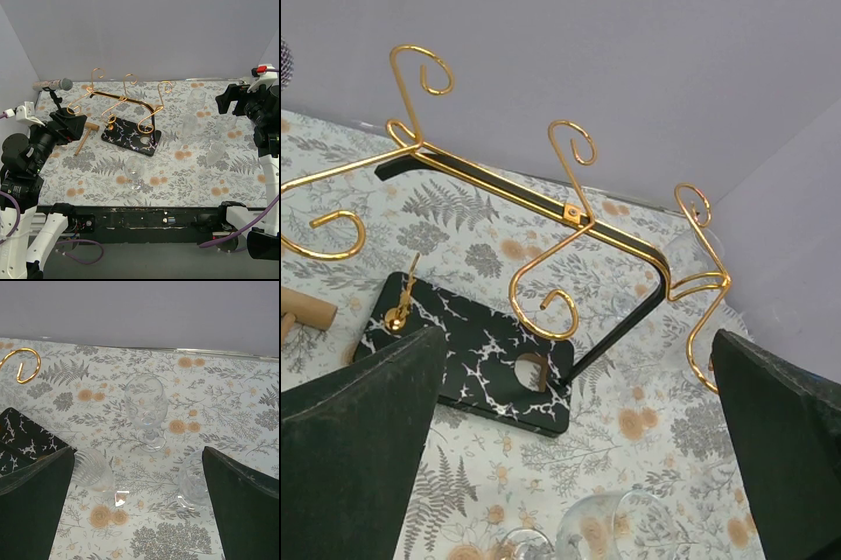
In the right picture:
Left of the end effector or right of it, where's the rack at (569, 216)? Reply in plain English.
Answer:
To center on the rack at (569, 216), the arm must translate left.
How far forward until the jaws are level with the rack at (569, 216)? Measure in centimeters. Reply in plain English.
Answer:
In the pointing direction, the distance still to close between the jaws and the rack at (569, 216) is 20.0cm.
